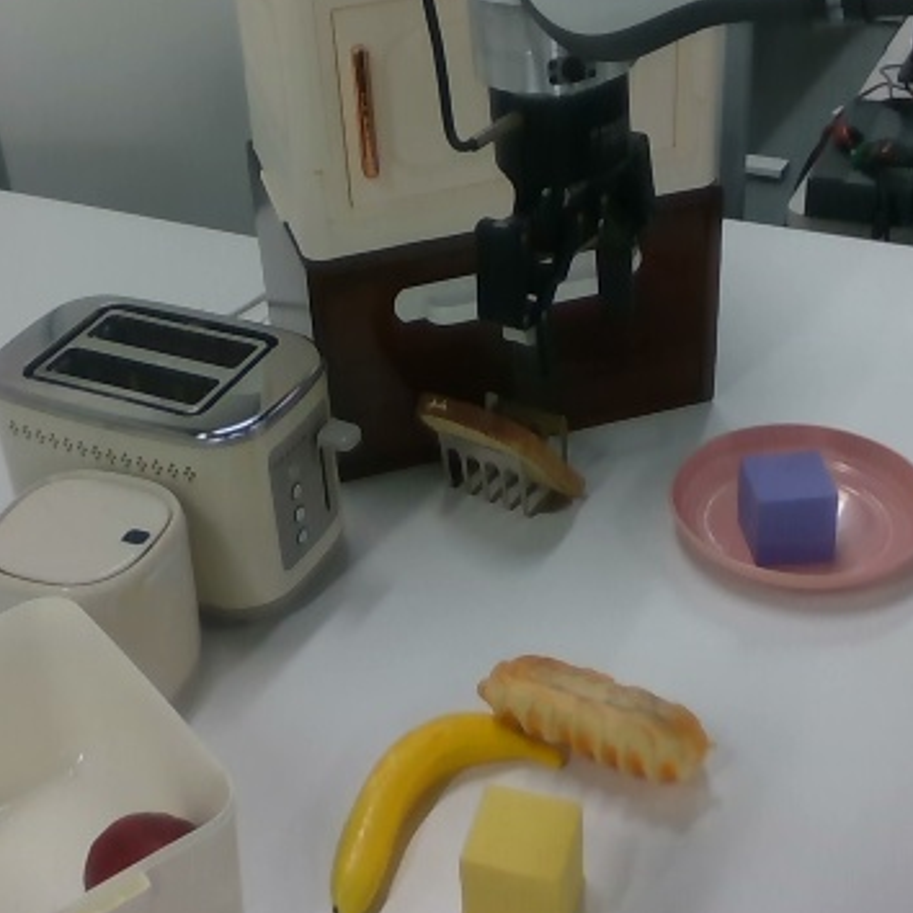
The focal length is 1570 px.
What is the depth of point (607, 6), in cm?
65.6
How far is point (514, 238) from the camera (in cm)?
82.5
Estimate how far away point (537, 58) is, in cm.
79.3
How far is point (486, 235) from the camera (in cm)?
83.6
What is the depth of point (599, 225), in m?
0.892
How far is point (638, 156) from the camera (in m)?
0.906
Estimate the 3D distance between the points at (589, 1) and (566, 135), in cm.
16.4
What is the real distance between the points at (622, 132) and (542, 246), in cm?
7.7
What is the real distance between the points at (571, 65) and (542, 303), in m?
0.138
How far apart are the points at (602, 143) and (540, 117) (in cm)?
3.7
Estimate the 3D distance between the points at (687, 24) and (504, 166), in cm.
20.7
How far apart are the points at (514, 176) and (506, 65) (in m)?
0.067
